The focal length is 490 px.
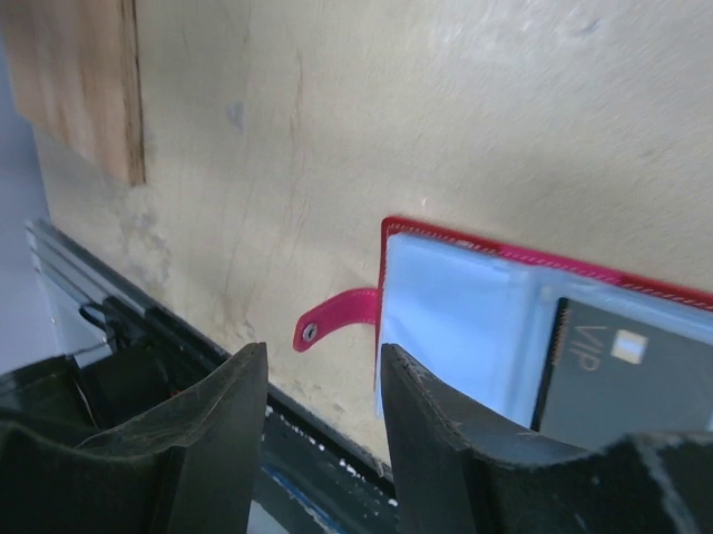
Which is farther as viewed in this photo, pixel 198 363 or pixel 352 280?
pixel 198 363

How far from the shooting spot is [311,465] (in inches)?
13.21

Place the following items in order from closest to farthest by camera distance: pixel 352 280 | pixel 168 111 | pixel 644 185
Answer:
pixel 644 185 < pixel 352 280 < pixel 168 111

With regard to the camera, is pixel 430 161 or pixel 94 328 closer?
pixel 430 161

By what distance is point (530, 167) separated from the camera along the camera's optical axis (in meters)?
0.184

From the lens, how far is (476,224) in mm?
204

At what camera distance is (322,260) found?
26.9 centimetres

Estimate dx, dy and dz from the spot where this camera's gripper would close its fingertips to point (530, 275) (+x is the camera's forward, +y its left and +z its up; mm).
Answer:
(39, -77, 25)

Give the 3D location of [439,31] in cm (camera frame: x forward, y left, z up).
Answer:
(19.0, -3.2, 9.1)

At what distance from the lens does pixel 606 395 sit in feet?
0.592

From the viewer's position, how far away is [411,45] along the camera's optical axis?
0.198m

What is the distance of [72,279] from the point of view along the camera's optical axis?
53.7 cm

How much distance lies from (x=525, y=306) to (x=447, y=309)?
34mm

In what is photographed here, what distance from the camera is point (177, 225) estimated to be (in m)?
0.359

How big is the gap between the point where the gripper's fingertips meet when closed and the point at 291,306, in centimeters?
15.6

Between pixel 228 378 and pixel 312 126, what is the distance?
169mm

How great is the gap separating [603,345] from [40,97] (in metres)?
0.477

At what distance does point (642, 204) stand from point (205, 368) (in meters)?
0.326

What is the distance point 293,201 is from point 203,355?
0.183 meters

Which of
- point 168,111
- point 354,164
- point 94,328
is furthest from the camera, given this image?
point 94,328

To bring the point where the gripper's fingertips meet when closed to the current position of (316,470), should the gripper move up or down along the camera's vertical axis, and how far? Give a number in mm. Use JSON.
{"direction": "down", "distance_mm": 113}

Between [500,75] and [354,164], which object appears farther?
[354,164]

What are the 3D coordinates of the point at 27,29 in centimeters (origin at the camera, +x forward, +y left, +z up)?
(39.3, 28.0, 20.2)

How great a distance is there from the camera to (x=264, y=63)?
252 millimetres

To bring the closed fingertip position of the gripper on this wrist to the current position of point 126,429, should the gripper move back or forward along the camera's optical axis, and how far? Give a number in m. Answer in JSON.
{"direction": "back", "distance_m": 0.071}

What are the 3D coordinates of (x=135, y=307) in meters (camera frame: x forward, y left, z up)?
(0.447, 0.211, -0.039)

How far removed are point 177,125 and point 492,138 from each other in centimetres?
22.0
